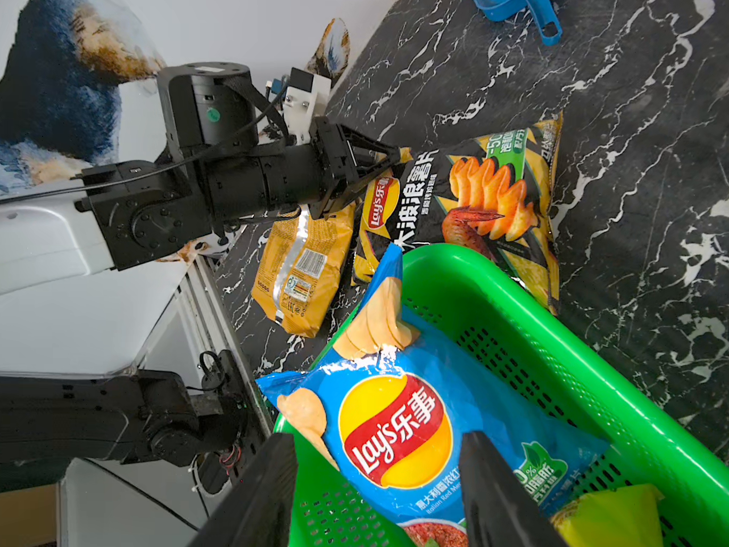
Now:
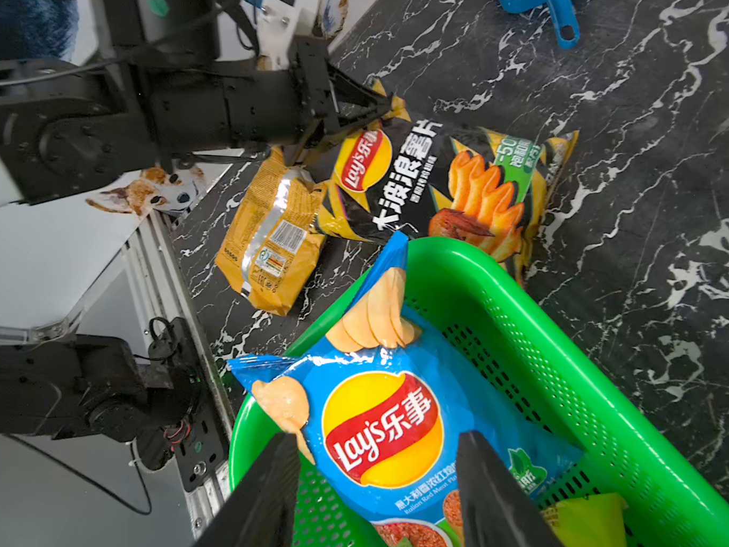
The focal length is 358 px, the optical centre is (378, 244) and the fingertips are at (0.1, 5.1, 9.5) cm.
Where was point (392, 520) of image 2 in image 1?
[416, 520]
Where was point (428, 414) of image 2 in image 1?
[433, 412]
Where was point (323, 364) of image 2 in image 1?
[333, 373]
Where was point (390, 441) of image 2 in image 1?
[402, 442]
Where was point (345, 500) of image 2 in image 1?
[370, 503]
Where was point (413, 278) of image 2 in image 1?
[417, 286]
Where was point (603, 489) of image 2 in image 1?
[635, 481]
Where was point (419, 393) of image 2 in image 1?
[422, 393]
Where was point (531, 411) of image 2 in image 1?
[554, 407]
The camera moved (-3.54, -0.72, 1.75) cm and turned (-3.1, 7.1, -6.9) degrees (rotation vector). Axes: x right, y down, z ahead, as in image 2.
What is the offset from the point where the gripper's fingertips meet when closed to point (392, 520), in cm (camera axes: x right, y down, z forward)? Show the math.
Match in image 1: (416, 520)
Lens distortion: small
Without the rotation = (416, 520) rotated by (3.1, -7.1, 6.9) degrees = (340, 490)
Shift in x = 340 - 392 = -52 px
Pixels from centre = 340 - 378 = -38 px
Depth = (focal length * move right - pixels from centre * move ahead) / shift = (358 * (-3.54) - (-38) * 1.75) / (-52) = (-1267.32 - (-66.5)) / (-52) = -1200.82 / (-52) = 23.1 cm
Right of the camera ~ 0.9 cm
Down from the camera ~ 16.6 cm
Offset = (right, down, depth) - fingertips = (0.9, 16.6, 23.1) - (0.1, 5.1, 9.5) = (0.8, 11.5, 13.6) cm
Would closing now pinch that exact spot? no
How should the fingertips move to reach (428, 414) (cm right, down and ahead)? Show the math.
Match in image 1: (433, 412)
Lens distortion: small
Without the rotation = (433, 412) rotated by (3.1, -7.1, 6.9) degrees = (369, 390)
Shift in x = 369 - 428 = -59 px
Pixels from centre = 369 - 378 = -9 px
Depth = (focal length * move right - pixels from centre * move ahead) / shift = (358 * (-3.54) - (-9) * 1.75) / (-59) = (-1267.32 - (-15.75)) / (-59) = -1251.57 / (-59) = 21.2 cm
Right of the camera ~ 3.0 cm
Down from the camera ~ 9.4 cm
Offset = (right, down, depth) - fingertips = (3.0, 9.4, 21.2) - (0.1, 5.1, 9.5) = (2.9, 4.3, 11.7) cm
Would closing now pinch that exact spot? no
